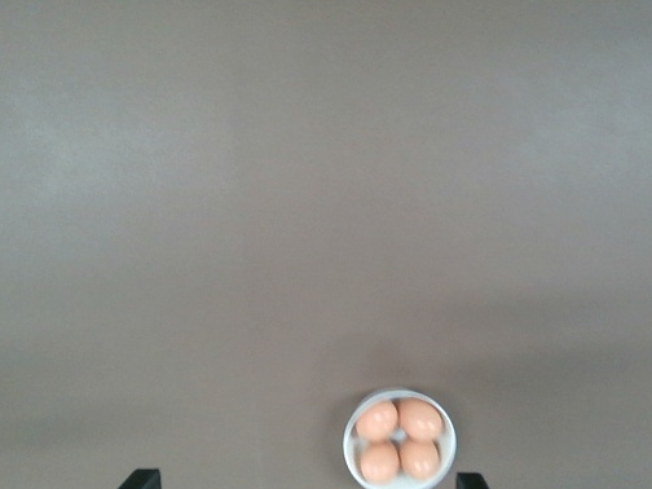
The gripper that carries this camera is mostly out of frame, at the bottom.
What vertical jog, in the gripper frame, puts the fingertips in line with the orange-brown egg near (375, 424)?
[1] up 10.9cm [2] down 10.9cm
2
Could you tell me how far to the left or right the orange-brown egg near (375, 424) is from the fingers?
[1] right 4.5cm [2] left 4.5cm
1
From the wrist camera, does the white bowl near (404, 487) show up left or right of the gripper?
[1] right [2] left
1
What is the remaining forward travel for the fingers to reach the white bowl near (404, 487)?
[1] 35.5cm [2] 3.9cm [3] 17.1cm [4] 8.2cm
1
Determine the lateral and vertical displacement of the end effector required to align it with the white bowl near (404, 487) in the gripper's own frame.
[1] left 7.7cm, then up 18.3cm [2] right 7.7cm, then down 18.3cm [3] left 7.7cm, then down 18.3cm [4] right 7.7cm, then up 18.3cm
2
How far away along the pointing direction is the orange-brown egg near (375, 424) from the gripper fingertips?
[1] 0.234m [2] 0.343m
2
